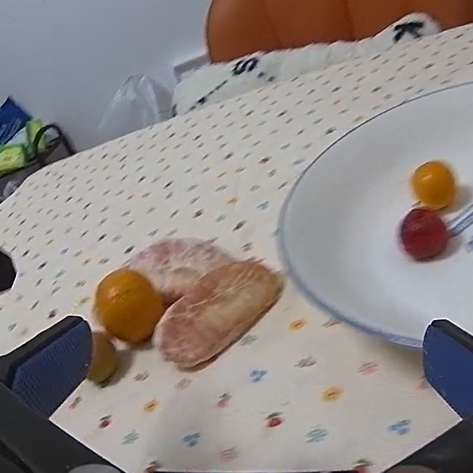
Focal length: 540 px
**Along the viewing direction, how far away is the dark red fruit?**
23.9 cm.

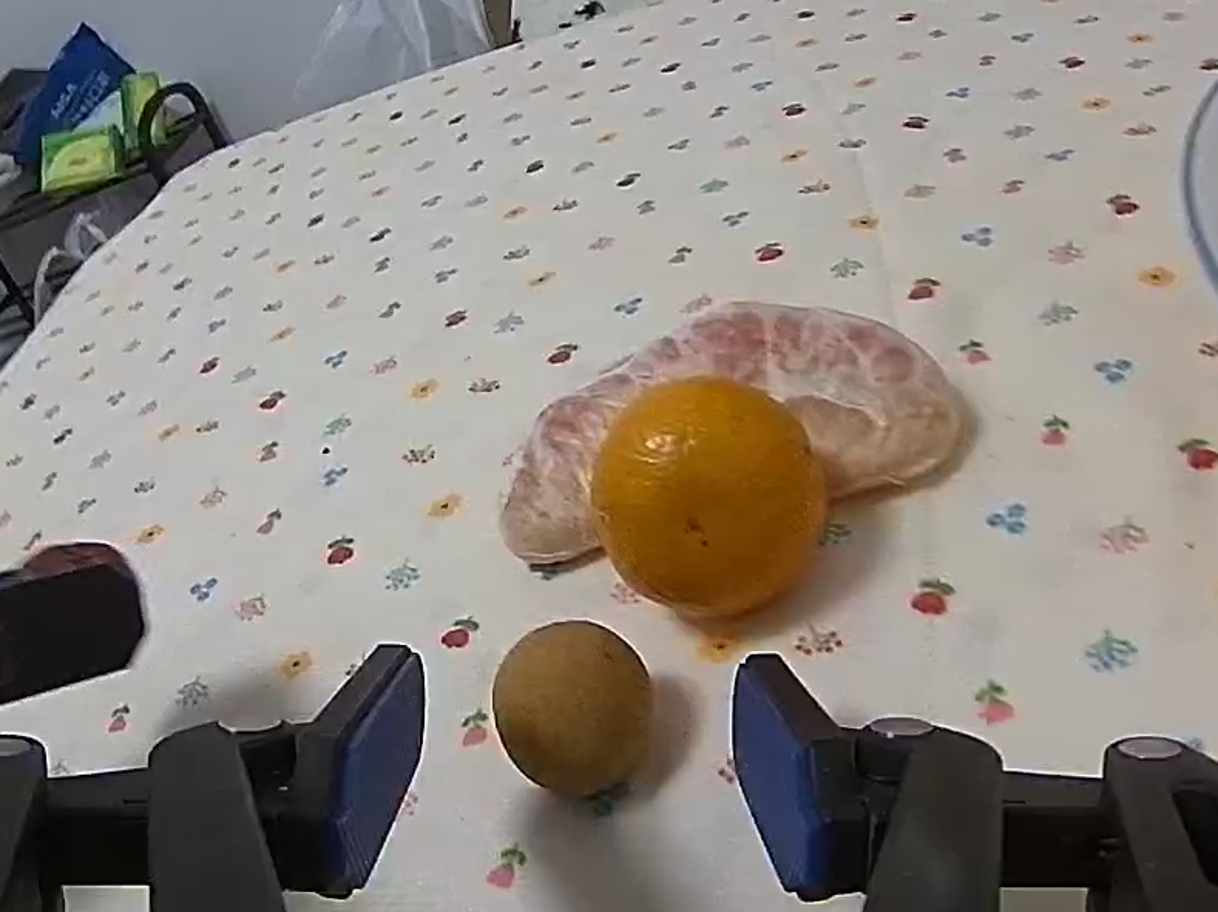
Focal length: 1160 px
**Along the viewing direction, how far away is the orange at <709, 483>?**
17.6 cm.

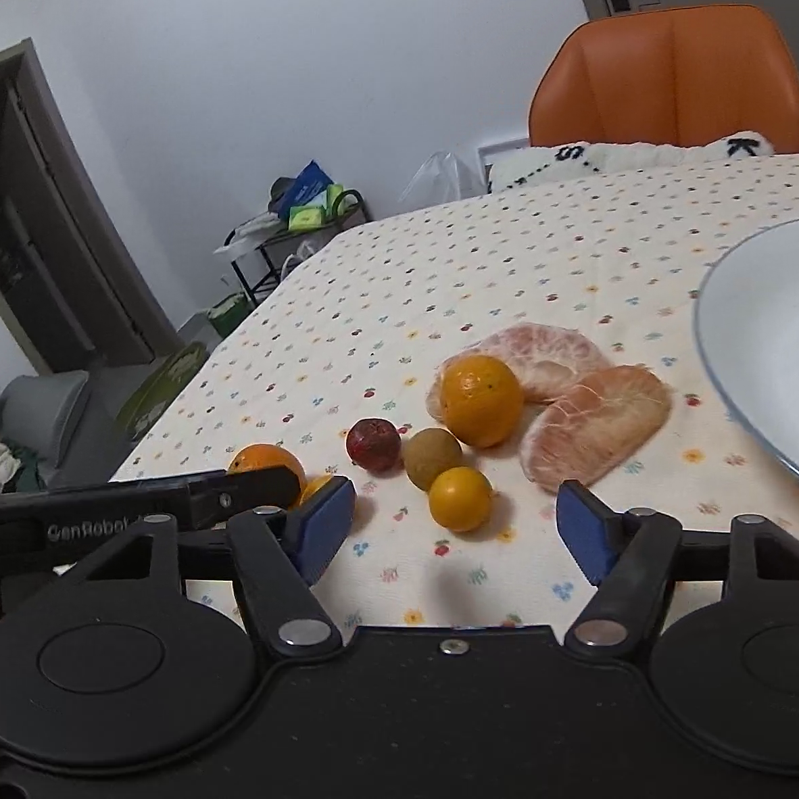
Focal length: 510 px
**Along the viewing direction, how far away is the medium orange at <482, 400>?**
20.8 cm.

